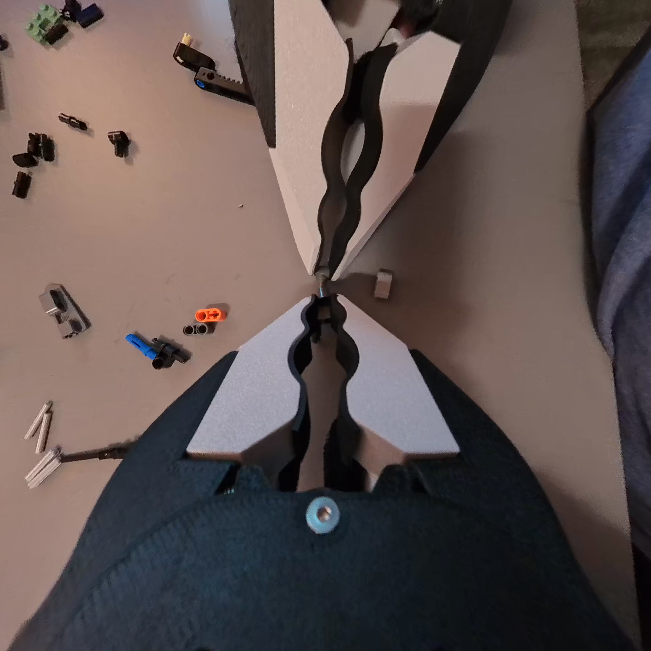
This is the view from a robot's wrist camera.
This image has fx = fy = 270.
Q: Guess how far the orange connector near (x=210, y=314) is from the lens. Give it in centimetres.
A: 16.1
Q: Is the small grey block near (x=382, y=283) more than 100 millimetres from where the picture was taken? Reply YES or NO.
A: YES
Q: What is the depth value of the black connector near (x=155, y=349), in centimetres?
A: 16.5
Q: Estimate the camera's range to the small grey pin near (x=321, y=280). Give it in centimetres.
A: 15.6
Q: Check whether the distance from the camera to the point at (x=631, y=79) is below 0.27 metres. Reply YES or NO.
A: YES
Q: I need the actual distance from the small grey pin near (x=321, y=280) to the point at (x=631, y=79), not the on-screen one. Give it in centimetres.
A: 18.3
